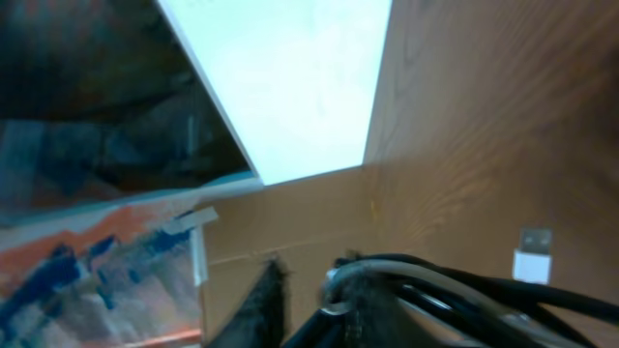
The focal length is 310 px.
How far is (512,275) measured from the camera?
0.350m

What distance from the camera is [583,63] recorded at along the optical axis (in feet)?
0.701

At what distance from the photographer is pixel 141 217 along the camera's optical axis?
1127mm

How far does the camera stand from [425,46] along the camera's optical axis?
0.434m

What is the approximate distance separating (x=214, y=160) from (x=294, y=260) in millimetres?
440

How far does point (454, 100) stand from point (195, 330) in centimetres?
95.8

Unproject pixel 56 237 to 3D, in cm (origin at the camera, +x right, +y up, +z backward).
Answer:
(-90.1, -23.4, -111.9)

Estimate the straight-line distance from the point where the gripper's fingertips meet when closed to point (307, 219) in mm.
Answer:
976

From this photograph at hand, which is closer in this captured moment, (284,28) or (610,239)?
(610,239)

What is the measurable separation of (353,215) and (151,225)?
71.3 centimetres

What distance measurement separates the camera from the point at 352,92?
73.2cm

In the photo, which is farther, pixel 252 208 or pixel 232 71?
pixel 252 208

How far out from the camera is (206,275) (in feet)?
3.349

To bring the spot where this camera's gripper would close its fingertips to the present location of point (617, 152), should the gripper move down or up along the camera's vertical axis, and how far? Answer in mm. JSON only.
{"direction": "up", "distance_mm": 48}

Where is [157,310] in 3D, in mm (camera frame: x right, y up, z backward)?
(-474, -439, -988)

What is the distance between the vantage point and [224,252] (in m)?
1.048

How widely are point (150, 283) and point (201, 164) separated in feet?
1.400

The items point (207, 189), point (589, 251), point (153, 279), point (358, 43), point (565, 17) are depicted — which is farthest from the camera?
point (207, 189)

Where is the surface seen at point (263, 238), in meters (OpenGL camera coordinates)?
(-0.144, -0.221, -1.055)

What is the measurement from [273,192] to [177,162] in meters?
0.346

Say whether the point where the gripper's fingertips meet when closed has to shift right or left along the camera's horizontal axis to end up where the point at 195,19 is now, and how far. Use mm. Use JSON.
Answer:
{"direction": "left", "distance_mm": 177}

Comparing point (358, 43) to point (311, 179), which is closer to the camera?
point (358, 43)

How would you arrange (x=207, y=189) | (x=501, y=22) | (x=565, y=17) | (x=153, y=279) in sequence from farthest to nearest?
(x=207, y=189) → (x=153, y=279) → (x=501, y=22) → (x=565, y=17)

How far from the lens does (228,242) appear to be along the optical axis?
1062mm

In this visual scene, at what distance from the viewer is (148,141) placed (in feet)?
3.310

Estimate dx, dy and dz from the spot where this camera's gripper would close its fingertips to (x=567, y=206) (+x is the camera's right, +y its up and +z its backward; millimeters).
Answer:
(213, 7, -159)

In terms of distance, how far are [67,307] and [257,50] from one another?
1056mm
